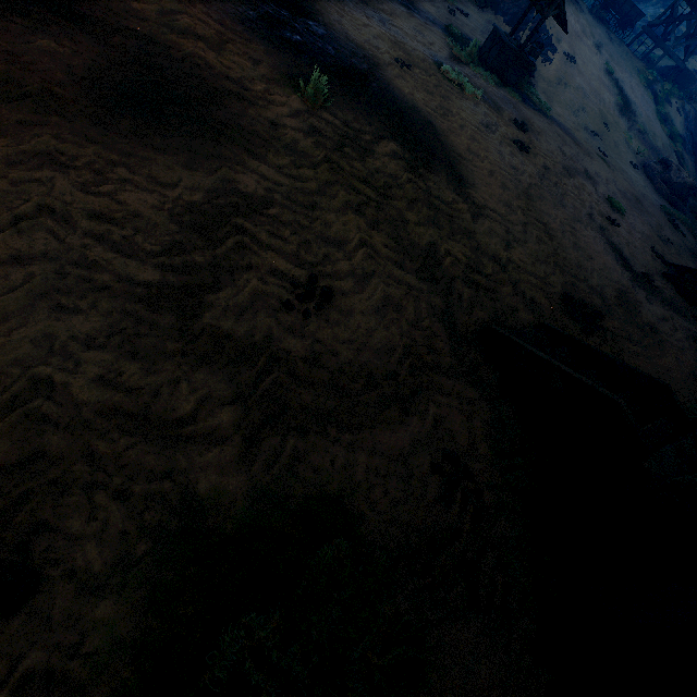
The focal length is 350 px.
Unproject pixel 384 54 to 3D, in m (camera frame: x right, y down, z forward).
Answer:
(0.77, -6.16, 7.31)

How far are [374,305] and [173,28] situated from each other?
14.4 ft

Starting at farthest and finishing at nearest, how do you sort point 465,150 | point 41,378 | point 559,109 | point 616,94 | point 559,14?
point 616,94
point 559,109
point 559,14
point 465,150
point 41,378

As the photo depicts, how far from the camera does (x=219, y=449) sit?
7.47 feet

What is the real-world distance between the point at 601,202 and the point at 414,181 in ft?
25.2

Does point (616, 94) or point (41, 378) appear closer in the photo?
point (41, 378)

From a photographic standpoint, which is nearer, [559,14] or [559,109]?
[559,14]

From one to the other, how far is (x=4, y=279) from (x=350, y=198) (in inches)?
132

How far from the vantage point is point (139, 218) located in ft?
9.29

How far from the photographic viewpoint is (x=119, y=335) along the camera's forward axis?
7.54 feet

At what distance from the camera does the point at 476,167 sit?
6.79 meters

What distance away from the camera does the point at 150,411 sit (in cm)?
221

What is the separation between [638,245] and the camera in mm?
9383

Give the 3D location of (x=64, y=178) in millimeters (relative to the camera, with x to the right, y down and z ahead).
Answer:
(-2218, -1333, 2725)

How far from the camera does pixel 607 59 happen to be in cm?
2039

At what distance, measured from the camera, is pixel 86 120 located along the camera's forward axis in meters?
3.09

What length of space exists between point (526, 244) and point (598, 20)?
30586mm

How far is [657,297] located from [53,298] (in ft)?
33.6

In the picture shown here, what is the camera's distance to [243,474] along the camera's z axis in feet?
7.45

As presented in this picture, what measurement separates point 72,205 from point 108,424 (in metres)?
1.76

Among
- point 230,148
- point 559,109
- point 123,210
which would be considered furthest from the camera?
point 559,109

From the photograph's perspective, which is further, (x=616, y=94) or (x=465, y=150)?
(x=616, y=94)

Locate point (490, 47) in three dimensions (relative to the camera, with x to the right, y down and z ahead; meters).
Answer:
(4.67, -9.89, 11.45)
